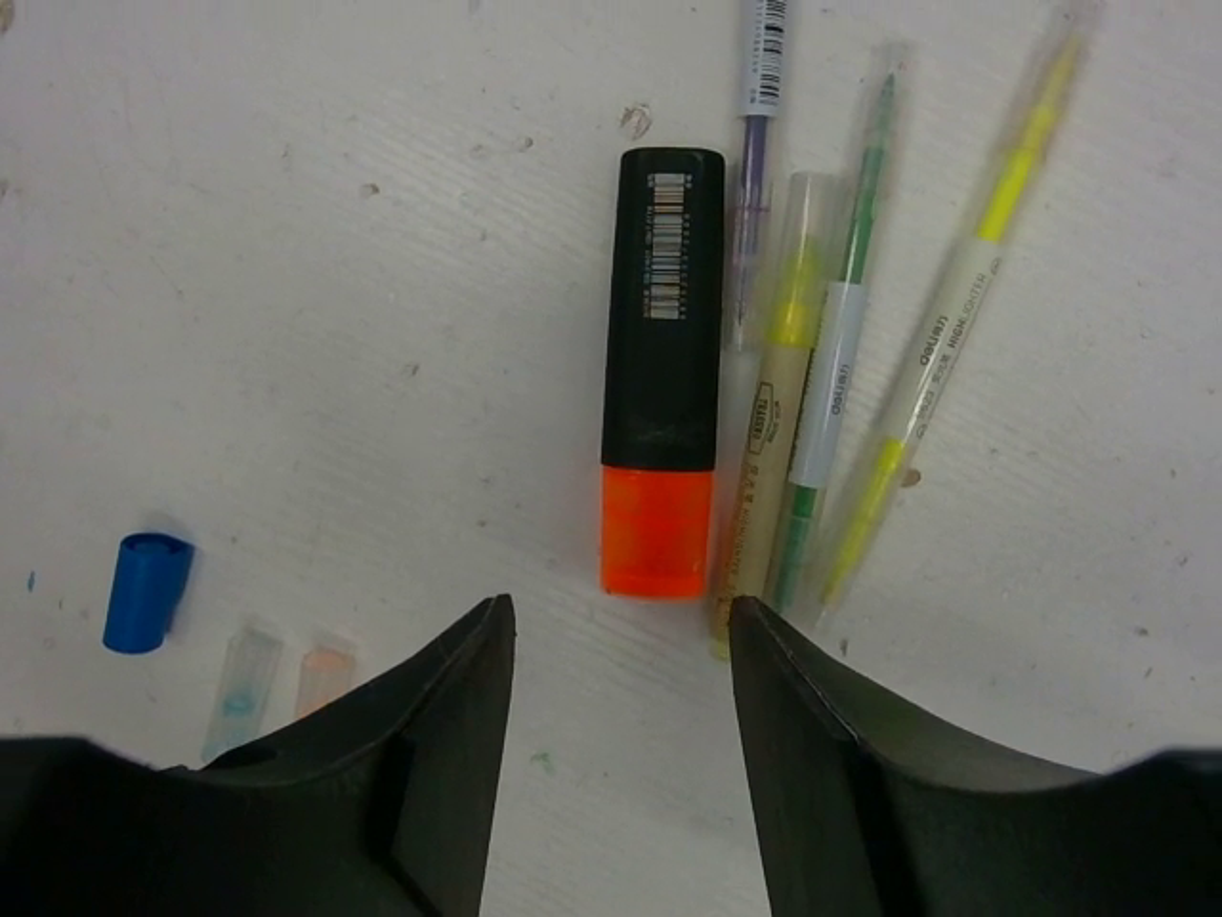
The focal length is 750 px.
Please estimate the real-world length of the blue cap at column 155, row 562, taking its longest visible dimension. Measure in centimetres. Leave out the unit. 3.2
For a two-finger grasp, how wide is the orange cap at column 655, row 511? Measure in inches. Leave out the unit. 1.0
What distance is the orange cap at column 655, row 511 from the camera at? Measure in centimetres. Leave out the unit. 17.8
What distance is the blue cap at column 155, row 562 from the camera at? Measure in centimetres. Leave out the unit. 19.9
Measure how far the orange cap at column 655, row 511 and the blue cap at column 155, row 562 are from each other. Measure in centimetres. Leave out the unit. 13.6
